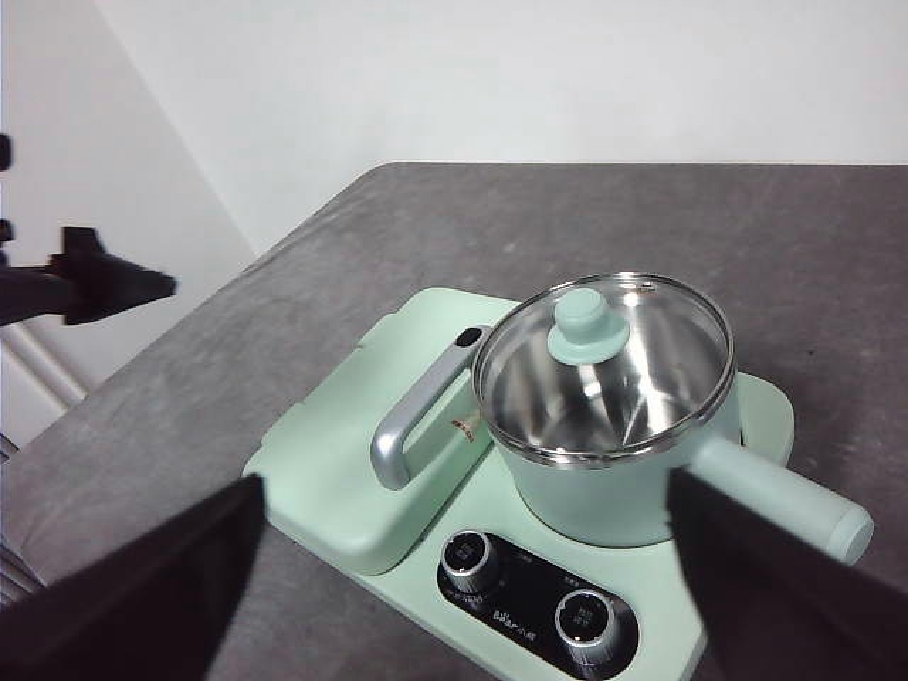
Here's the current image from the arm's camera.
(1) If a gradient fades the image to black at its top edge, which of the steamer located at (x=624, y=502) or the lid located at (x=603, y=363) would be dimmed more?
Solution: the lid
(2) In an image editor, if I drag the lid located at (x=603, y=363) horizontally until it overlaps the gripper, which direction, right or left, do I drag?
Solution: left
(3) If I push the lid located at (x=603, y=363) from its right side, will it move toward the centre or away from the centre of the photo?
Solution: toward the centre
